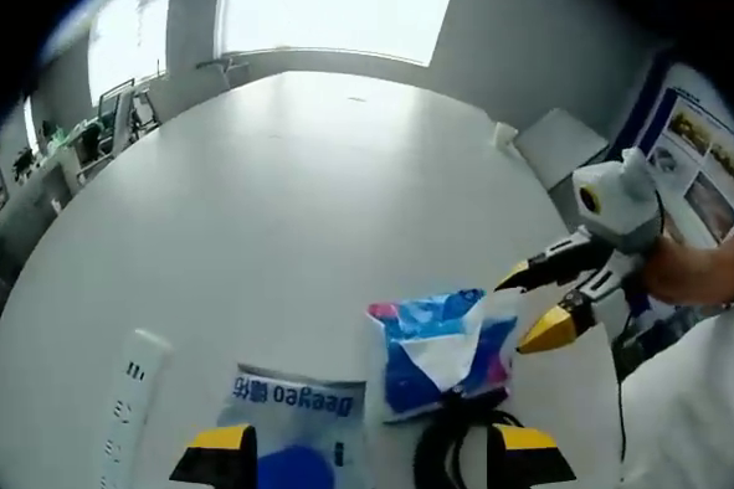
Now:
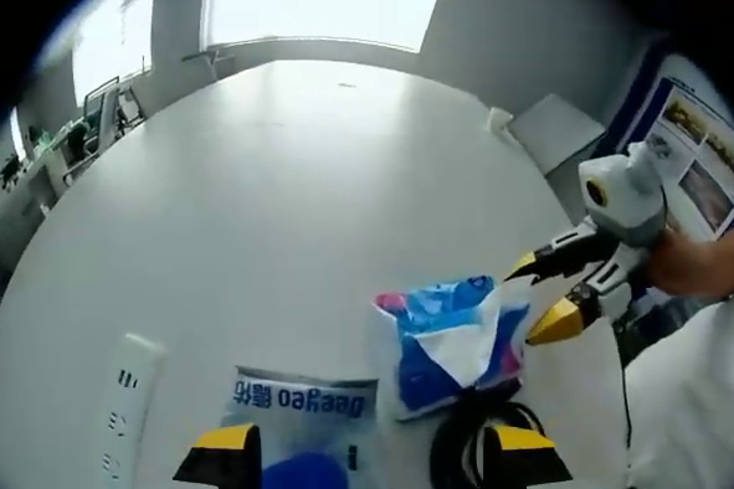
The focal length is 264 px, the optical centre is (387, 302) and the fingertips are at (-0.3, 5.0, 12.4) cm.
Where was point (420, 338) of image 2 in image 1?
[405, 344]
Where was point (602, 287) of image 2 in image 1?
[596, 294]
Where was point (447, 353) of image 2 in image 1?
[431, 360]
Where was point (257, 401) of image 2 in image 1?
[254, 396]
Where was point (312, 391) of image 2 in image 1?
[304, 389]
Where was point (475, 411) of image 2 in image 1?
[459, 418]
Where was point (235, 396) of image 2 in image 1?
[234, 391]
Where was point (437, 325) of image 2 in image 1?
[424, 333]
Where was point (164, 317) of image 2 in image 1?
[172, 315]
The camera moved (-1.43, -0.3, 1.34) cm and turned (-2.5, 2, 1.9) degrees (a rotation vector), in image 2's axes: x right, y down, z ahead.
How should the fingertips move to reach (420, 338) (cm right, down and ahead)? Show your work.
Match in image 1: (405, 344)
Lens distortion: small
With the camera's turn undone = (405, 344) rotated by (2.5, -2, -1.9) degrees = (397, 332)
Shift in x = 397 - 420 = -23 px
Pixels from centre = 397 - 387 = 10 px
Depth = (focal length * move right - pixels from centre * move ahead) / shift = (264 * (-1.43) - 10 * 1.34) / (-23) = (-377.52 - 13.4) / (-23) = -390.92 / (-23) = 17.0 cm
Right of the camera = (x - centre x) * depth / focal length = (420 - 387) * 17.0 / 264 = 2.1 cm
Down from the camera = (y - centre y) * depth / focal length = (338 - 302) * 17.0 / 264 = 2.3 cm
Offset = (right, down, depth) - fingertips = (2.1, 2.3, 17.0) - (-0.3, 5.0, 12.4) = (2.4, -2.7, 4.6) cm
Between the fingers? no
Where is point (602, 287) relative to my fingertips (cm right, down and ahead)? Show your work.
Match in image 1: (596, 294)
Lens distortion: too large to triangulate
Depth by eye ≈ 15.7 cm
Right of the camera ≈ 17.1 cm
Down from the camera ≈ -1.2 cm
Offset = (right, down, depth) - fingertips = (17.1, -1.2, 15.7) - (-0.3, 5.0, 12.4) = (17.4, -6.2, 3.3) cm
Between the fingers? no
